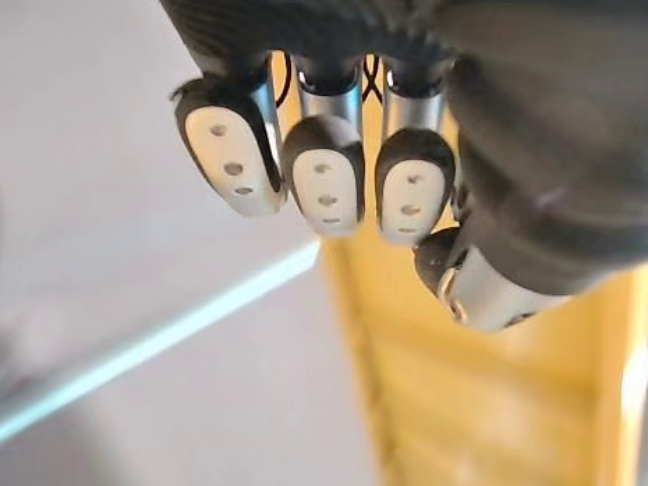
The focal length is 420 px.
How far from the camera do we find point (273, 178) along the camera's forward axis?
12.1 cm

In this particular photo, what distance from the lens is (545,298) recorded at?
0.08 m

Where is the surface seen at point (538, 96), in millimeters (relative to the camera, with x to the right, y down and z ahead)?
(31, -21, 58)

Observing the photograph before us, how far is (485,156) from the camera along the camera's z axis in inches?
2.86

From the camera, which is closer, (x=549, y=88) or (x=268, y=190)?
(x=549, y=88)

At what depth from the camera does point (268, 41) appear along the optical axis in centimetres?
7.6

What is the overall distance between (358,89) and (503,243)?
0.07 m

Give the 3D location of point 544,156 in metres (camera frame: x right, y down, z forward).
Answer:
(0.034, -0.013, 0.063)

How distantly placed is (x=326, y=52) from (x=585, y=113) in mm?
43

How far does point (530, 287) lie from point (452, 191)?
3.3 centimetres

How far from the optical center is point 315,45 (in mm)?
74

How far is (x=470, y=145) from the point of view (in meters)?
0.08

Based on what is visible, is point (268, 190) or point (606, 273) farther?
point (268, 190)

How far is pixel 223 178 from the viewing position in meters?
0.12

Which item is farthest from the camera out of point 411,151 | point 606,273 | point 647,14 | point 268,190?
point 268,190

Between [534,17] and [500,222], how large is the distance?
0.117 ft

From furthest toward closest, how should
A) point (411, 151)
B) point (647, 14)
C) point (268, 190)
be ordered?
point (268, 190)
point (411, 151)
point (647, 14)

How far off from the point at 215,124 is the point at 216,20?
0.03m

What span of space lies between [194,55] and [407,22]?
4.3cm

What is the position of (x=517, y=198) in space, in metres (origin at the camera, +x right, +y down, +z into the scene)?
(0.034, -0.008, 0.071)

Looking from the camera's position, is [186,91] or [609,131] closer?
[609,131]

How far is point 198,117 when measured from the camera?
0.09 metres

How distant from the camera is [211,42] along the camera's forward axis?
0.08 metres
